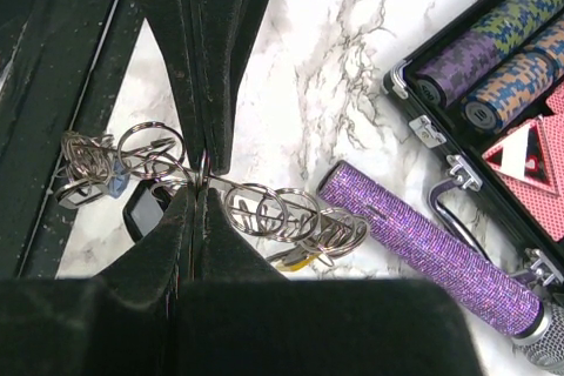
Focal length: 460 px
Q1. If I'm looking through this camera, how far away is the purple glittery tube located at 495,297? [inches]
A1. 13.5 in

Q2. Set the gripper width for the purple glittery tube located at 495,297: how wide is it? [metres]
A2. 0.037 m

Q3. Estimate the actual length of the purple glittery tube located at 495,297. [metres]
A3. 0.186 m

